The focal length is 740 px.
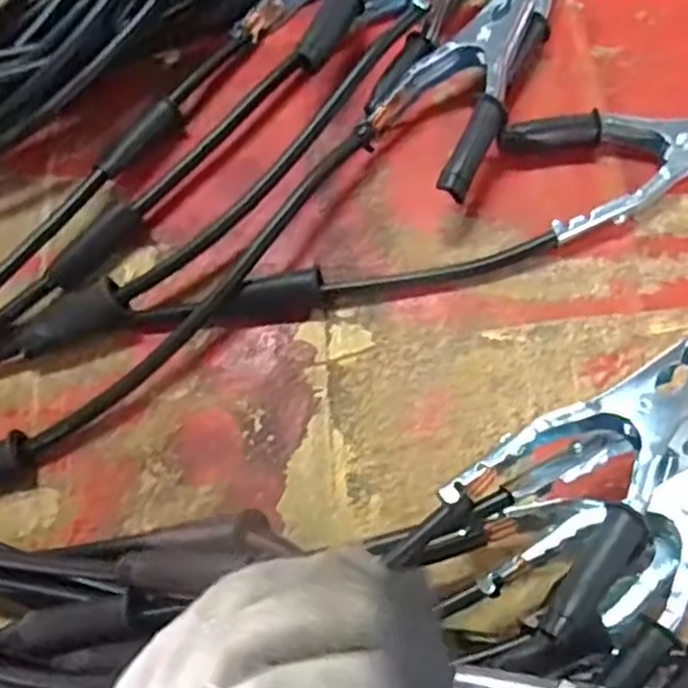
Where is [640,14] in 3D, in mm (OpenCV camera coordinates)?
(196, -217, 488)

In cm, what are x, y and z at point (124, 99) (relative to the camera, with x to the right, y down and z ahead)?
(-14.0, -15.7, 51.2)

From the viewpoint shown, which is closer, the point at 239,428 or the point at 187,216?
the point at 239,428

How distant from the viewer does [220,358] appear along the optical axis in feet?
1.42

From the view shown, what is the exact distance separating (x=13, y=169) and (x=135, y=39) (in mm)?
112

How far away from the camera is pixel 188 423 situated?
1.368 ft

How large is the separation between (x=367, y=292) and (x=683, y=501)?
208 millimetres

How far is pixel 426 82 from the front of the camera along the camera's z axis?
46.6 centimetres

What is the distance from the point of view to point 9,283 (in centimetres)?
44.5

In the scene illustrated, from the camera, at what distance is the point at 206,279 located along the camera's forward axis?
0.45 meters

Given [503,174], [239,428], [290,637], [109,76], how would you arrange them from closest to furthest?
1. [290,637]
2. [239,428]
3. [503,174]
4. [109,76]

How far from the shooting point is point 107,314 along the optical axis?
43.1 centimetres

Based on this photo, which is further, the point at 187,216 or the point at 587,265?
the point at 187,216

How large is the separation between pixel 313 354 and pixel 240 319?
1.86 inches

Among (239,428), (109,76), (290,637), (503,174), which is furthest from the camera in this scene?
(109,76)

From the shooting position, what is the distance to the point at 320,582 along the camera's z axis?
0.781ft

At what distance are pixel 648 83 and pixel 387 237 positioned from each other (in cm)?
19.9

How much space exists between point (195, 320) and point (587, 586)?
0.25 meters

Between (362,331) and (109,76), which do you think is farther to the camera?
(109,76)

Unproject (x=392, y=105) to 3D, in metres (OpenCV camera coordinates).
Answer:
(0.030, -0.143, 0.457)

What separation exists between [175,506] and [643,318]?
0.28 m

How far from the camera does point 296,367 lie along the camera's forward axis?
42.2 cm

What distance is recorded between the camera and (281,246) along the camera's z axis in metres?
0.45
